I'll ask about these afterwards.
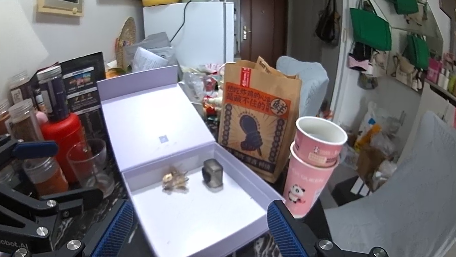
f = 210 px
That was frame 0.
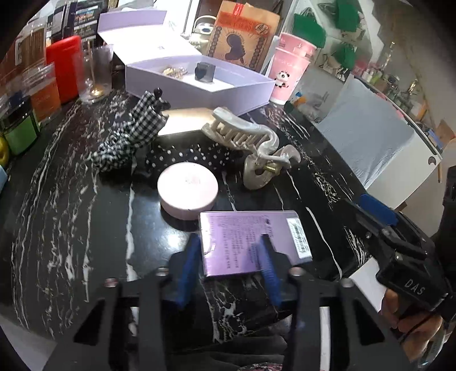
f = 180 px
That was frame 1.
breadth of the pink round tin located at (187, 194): 0.048 meters
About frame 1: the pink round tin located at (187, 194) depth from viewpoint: 0.132 meters
